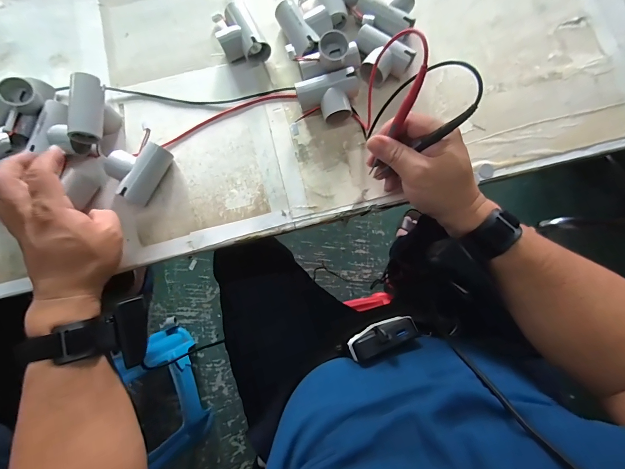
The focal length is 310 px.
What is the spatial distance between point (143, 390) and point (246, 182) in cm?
100.3

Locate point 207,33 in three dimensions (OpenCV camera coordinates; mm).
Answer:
(-144, -276, 425)

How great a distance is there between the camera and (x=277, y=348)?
49.9cm

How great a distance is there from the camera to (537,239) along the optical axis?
0.992 feet

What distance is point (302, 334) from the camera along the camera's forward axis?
0.505 m

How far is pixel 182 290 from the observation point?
1.120 m

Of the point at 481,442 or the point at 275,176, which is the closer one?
the point at 481,442

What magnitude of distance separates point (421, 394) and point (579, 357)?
167 millimetres

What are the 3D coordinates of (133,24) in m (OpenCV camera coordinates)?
(-0.247, -0.290, 0.427)

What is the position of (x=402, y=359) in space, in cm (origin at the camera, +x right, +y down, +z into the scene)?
(9.3, 13.0, 32.3)

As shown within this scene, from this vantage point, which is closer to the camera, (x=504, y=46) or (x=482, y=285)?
(x=482, y=285)

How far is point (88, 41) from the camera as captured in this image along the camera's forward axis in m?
0.427

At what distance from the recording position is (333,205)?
1.252 ft

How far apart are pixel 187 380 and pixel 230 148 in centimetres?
82.5

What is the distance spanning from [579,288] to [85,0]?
696 mm

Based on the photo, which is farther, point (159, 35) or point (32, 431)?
point (159, 35)

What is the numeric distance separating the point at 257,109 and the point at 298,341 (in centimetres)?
35.2

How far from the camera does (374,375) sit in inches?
12.32

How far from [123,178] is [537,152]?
0.504 meters

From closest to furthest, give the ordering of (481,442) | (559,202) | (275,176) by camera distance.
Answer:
(481,442), (275,176), (559,202)

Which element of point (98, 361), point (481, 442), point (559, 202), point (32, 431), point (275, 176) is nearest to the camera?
point (481, 442)

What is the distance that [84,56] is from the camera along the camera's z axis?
0.424 metres

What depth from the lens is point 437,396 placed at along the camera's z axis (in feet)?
0.848
